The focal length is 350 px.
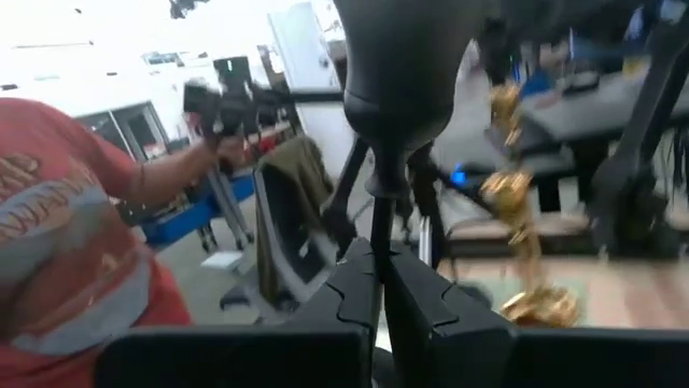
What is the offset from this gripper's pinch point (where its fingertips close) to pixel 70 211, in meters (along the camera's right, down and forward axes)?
(-0.463, 0.008, 0.459)

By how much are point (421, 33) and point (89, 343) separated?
71.3cm

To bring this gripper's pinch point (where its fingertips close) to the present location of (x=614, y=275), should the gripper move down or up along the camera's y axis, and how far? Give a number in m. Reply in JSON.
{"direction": "down", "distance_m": 0.119}

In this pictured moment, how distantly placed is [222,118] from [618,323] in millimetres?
764

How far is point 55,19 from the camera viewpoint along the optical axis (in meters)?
3.538

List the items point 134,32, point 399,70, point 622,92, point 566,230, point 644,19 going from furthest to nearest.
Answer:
point 134,32
point 622,92
point 566,230
point 644,19
point 399,70

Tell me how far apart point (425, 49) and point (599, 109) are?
1.217 meters

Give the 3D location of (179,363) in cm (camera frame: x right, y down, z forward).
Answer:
(-1.7, 1.7, 3.5)

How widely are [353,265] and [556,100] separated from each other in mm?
1453

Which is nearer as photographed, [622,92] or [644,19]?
[644,19]

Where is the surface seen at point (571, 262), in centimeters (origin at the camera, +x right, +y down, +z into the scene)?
(43.1, 12.7, 66.1)

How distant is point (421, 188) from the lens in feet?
2.454

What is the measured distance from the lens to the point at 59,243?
0.551m

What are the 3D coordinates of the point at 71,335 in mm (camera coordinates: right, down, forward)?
(-437, 223, 551)

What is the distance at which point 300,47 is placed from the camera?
161.62 inches

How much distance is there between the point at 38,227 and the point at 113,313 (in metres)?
0.182

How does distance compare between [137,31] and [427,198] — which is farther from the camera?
[137,31]

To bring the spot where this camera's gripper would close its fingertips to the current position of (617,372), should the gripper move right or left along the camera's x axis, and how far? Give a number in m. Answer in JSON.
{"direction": "right", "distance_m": 0.017}

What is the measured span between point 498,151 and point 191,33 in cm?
421.8

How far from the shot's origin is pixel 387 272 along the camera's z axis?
9.0 centimetres

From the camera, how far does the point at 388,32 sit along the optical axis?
7.4 cm

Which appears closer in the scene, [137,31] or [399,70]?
[399,70]

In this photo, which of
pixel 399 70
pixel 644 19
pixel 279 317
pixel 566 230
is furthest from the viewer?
pixel 279 317

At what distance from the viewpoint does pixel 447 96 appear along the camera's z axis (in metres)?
0.082

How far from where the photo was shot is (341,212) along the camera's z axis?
34.99 inches

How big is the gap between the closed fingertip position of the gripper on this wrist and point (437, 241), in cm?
71.2

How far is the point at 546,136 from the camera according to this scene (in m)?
1.045
